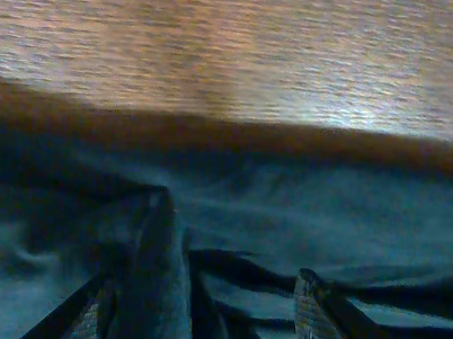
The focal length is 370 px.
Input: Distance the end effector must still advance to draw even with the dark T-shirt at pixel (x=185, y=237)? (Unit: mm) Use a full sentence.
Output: Ignoring sideways offset, the dark T-shirt at pixel (x=185, y=237) is ahead of the fingertips along the gripper's pointing direction by 27 mm.
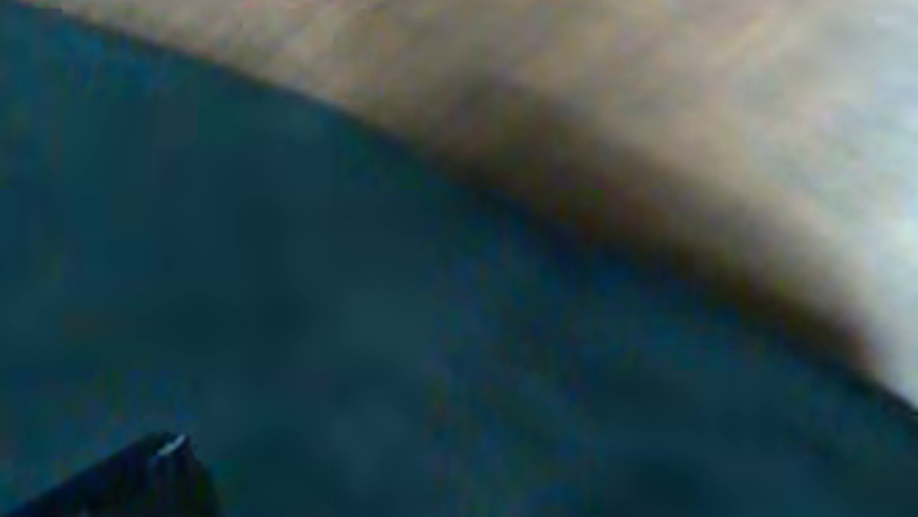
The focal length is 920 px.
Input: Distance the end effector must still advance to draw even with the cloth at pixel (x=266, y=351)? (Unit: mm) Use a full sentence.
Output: Ignoring sideways offset, the cloth at pixel (x=266, y=351) is ahead of the fingertips along the gripper's pointing direction by 22 mm.
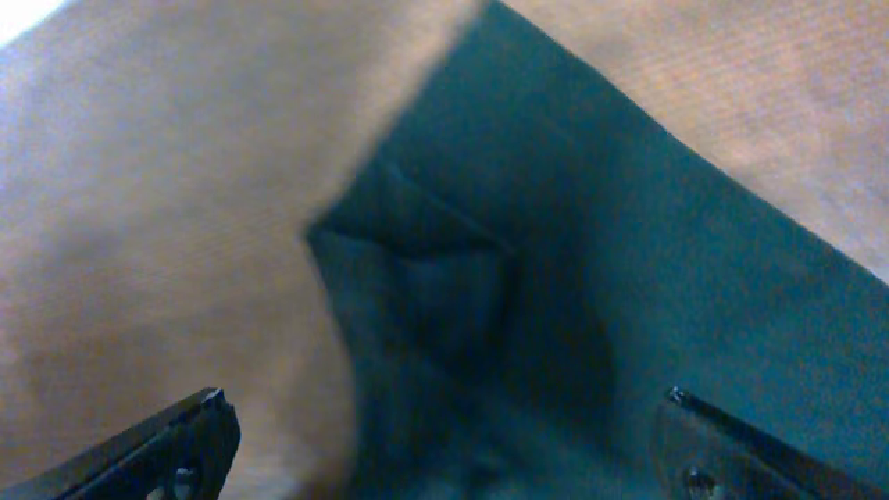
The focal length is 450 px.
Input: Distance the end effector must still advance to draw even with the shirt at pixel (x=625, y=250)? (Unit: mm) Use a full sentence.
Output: Ignoring sideways offset, the shirt at pixel (x=625, y=250) is ahead of the fingertips along the gripper's pointing direction by 35 mm.
